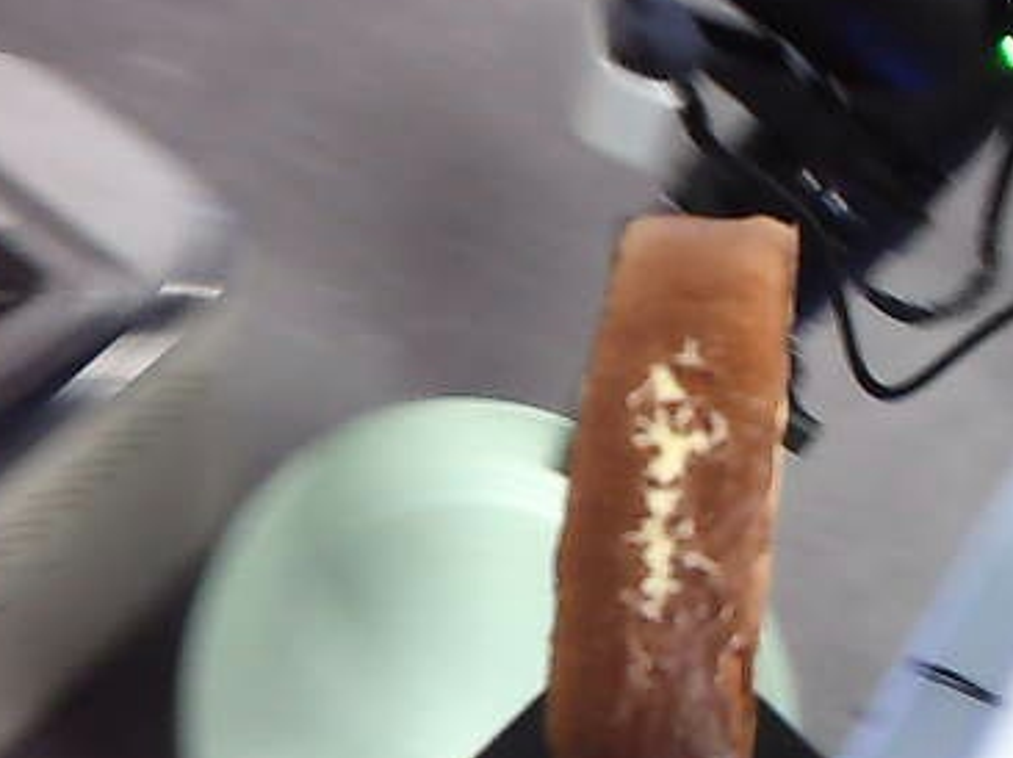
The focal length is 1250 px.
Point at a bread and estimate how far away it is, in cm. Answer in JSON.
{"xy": [665, 549], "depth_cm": 9.0}
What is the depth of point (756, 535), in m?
0.092
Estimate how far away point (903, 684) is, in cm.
56.8
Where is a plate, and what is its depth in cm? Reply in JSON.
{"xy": [369, 623], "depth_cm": 45.7}
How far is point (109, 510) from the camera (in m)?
0.405
